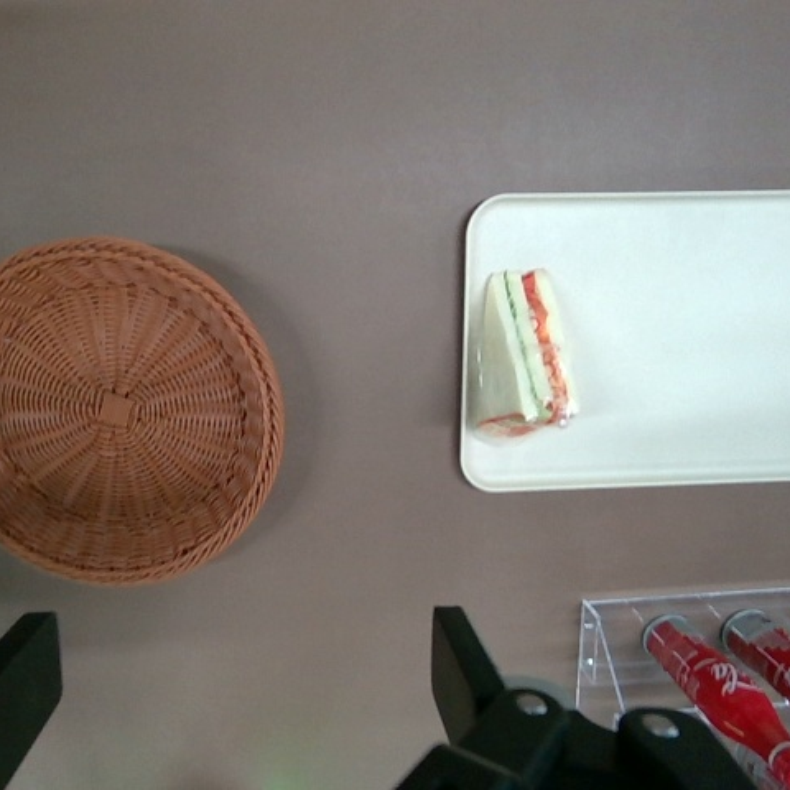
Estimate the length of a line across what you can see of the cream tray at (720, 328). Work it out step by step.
Real size ≈ 26.8 cm
Edge pixels: (653, 194), (658, 483)
Size in the image = sqrt((658 - 653)^2 + (483 - 194)^2) = 289 px
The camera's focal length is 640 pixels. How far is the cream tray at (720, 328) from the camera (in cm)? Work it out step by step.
Distance = focal length * real size / size in the image = 640 * 26.8 / 289 = 59.3 cm
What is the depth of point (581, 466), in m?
0.61
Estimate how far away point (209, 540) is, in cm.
55.0
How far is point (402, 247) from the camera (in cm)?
55.6
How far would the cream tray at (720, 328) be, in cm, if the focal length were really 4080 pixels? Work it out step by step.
Distance = focal length * real size / size in the image = 4080 * 26.8 / 289 = 378.4 cm
